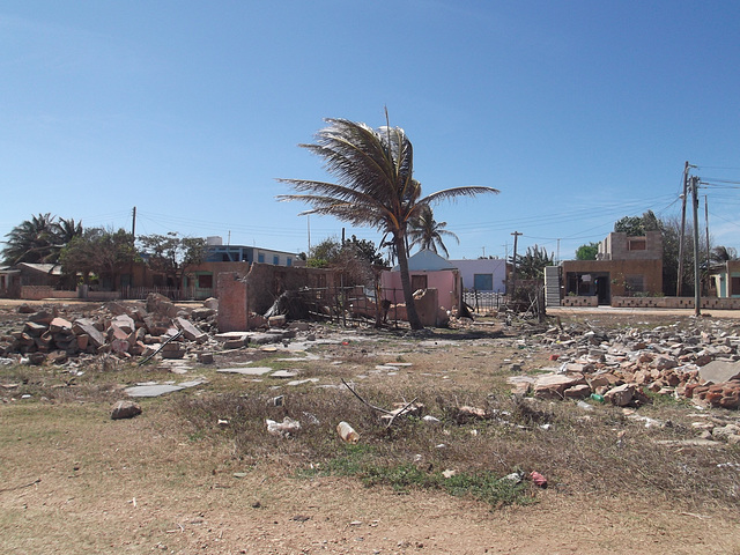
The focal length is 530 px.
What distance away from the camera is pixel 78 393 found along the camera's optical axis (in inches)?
264

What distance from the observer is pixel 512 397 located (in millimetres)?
6211

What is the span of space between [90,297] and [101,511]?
3884 centimetres

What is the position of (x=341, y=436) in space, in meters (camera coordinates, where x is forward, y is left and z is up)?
(4.63, 0.25, -1.40)

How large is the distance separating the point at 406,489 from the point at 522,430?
160 cm

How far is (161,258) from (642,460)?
39806 mm

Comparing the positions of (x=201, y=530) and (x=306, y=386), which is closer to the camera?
(x=201, y=530)

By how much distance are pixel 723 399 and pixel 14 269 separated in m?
52.9

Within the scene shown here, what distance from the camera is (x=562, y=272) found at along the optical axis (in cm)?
3447

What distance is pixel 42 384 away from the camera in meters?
7.30

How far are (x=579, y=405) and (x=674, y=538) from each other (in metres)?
3.06

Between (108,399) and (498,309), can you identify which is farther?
(498,309)

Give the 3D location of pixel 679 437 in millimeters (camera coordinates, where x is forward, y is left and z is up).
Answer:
(4539, -2665, -1380)

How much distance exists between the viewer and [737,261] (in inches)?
1383

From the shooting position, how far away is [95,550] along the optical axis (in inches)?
113

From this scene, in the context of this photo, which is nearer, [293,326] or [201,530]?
[201,530]

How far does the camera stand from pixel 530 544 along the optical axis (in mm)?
2885

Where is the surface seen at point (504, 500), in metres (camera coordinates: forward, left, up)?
(3.38, -0.86, -1.43)

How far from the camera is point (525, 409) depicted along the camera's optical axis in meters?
5.20

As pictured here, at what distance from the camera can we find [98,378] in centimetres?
781

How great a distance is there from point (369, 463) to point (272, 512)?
950mm

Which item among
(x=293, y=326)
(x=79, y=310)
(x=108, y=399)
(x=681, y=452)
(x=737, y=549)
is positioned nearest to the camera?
(x=737, y=549)

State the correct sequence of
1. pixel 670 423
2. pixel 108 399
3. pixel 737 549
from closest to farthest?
pixel 737 549
pixel 670 423
pixel 108 399
